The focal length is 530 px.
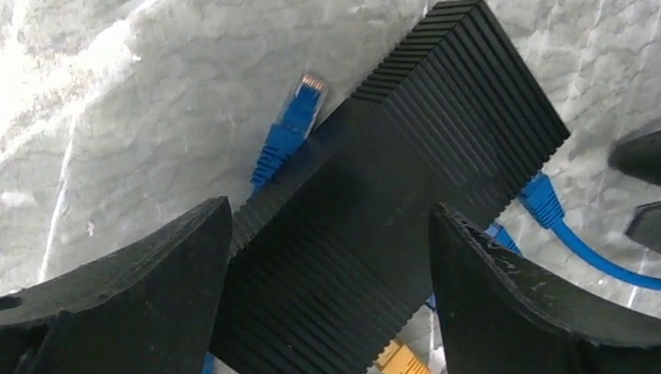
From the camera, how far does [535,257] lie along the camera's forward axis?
23.5 cm

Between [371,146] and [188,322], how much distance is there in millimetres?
82

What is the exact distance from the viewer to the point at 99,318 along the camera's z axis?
0.07 meters

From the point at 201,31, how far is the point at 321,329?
0.346 ft

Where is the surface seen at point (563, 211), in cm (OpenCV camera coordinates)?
(9.7, 1.0, 21.6)

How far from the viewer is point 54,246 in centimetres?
17.2

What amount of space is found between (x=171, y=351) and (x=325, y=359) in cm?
8.3

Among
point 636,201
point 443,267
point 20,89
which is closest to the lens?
point 443,267

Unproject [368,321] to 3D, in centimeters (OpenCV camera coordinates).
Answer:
(1.3, 4.4, 17.7)

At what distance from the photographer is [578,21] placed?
220mm

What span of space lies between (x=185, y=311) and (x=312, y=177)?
6.5 cm

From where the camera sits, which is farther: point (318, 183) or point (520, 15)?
point (520, 15)

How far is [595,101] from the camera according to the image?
0.23 meters

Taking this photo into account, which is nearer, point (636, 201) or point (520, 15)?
point (520, 15)

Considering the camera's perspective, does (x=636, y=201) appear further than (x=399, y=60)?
Yes

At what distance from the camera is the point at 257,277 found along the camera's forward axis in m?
0.16

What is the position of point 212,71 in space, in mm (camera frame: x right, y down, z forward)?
(-40, -39, 177)

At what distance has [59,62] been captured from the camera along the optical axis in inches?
6.41

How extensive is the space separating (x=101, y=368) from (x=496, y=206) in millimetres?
144

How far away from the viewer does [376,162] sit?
0.17m

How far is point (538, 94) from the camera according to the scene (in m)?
0.18

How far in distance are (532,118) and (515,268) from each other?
10.4cm

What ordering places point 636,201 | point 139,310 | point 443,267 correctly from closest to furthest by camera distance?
point 139,310
point 443,267
point 636,201
